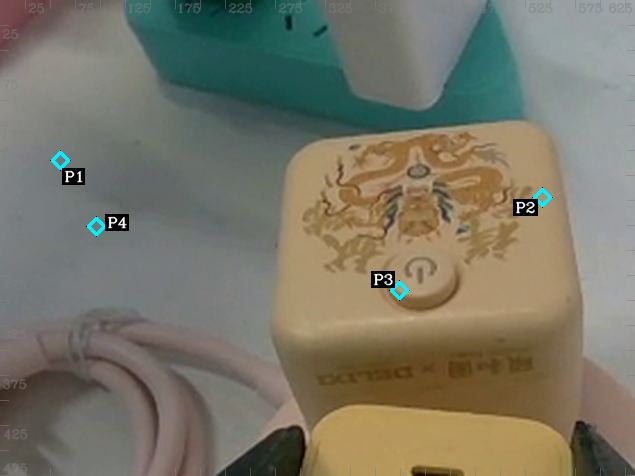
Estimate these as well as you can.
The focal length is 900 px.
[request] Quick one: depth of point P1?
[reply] Approx. 34.6 cm
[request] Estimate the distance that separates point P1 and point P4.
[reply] Approx. 4.1 cm
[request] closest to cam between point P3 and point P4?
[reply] Point P3
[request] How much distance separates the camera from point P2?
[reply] Approx. 16.9 cm
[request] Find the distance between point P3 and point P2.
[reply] Approx. 3.5 cm
